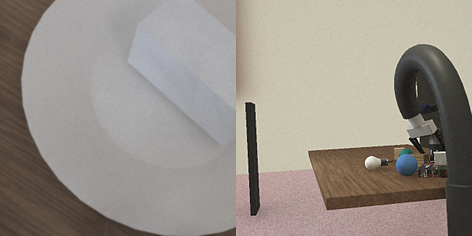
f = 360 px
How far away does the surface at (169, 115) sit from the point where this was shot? About 8.2 inches.
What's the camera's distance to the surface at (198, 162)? About 7.9 inches.
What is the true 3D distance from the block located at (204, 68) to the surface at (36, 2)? About 4.6 inches.
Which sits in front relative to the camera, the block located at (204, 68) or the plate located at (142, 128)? The block.
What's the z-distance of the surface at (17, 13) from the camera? About 8.9 inches.
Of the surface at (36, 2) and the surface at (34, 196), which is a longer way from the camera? The surface at (36, 2).
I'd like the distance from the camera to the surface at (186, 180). About 7.5 inches.
